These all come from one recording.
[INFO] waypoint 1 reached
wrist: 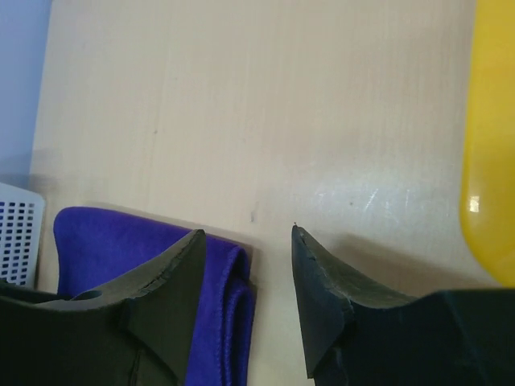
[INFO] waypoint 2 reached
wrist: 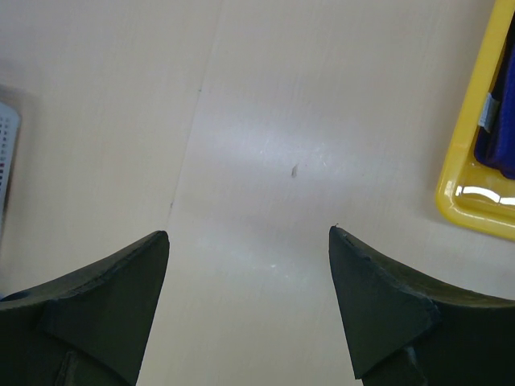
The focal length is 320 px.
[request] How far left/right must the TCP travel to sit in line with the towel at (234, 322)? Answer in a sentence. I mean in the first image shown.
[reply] The sideways correction needed to align the end effector with the towel at (234, 322) is 0.4 inches left.
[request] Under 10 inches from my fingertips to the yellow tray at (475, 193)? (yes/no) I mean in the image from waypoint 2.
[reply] yes
